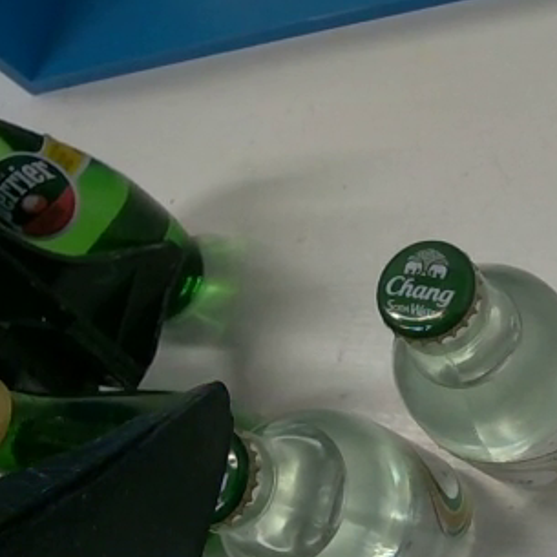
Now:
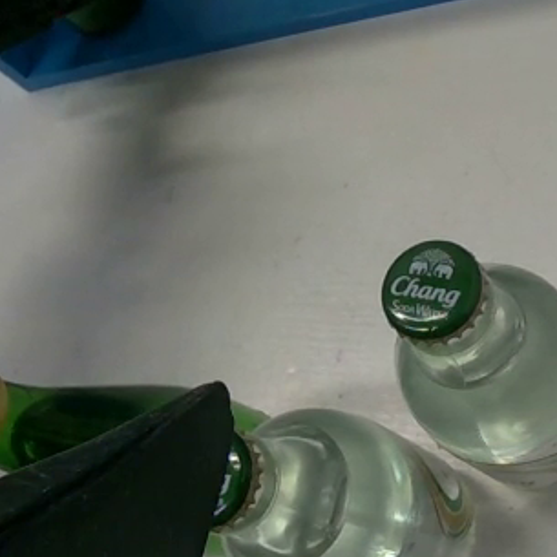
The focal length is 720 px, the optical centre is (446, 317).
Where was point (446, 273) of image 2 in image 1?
[440, 272]
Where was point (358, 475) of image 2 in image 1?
[356, 474]
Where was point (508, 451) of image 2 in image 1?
[505, 450]
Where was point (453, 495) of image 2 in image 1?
[452, 494]
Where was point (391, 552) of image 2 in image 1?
[389, 550]
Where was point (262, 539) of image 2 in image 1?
[260, 537]
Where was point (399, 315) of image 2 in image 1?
[394, 314]
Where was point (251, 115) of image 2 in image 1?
[253, 118]
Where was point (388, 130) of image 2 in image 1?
[388, 131]
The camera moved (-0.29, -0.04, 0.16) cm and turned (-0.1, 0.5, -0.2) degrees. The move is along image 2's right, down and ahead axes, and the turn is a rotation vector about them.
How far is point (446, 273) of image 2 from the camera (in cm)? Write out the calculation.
In image 1: (440, 272)
Lens distortion: small
Without the rotation = (440, 272) rotated by (0.1, -0.5, 0.2) degrees = (434, 271)
Parallax in x = 434 - 446 = -12 px
Pixels from centre = 434 - 446 = -12 px
Depth = (focal length * move right - pixels from centre * move ahead) / parallax = (720 * (-0.29) - (-12) * 0.16) / (-12) = (-208.8 - (-1.92)) / (-12) = -206.88 / (-12) = 17.2 cm
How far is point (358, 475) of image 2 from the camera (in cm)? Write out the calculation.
In image 1: (356, 474)
Lens distortion: small
Without the rotation = (356, 474) rotated by (0.1, -0.5, 0.2) degrees = (349, 473)
Parallax in x = 349 - 358 = -9 px, too small to triangulate
Estimated depth: about 21.7 cm
